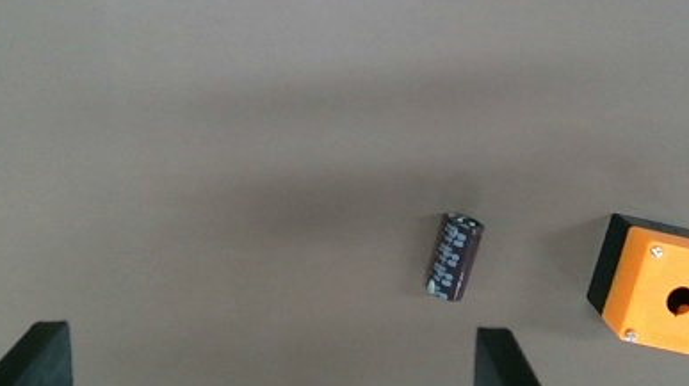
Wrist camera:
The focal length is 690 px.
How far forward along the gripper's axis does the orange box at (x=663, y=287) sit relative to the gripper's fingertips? 31.3 cm
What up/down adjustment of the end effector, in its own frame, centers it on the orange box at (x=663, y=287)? down: 11.7 cm
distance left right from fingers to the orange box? right: 25.6 cm
